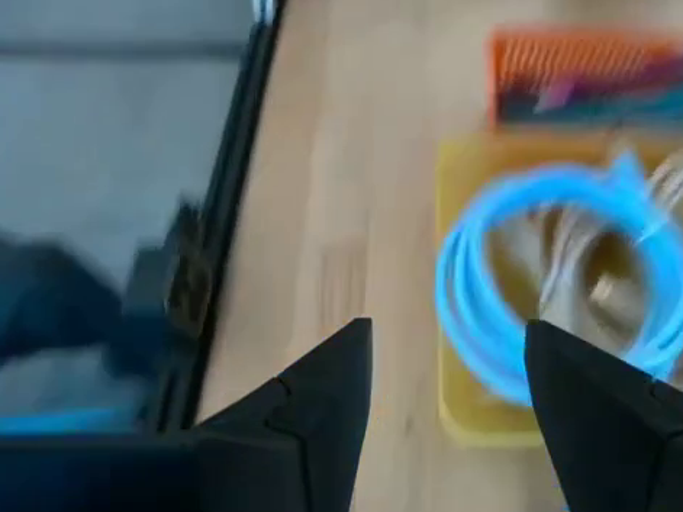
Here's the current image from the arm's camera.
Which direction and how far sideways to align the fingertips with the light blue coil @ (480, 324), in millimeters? 25 millimeters right
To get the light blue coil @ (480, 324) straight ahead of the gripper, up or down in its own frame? down
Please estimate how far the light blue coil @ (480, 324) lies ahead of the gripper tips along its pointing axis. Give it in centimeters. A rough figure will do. approximately 12 centimeters
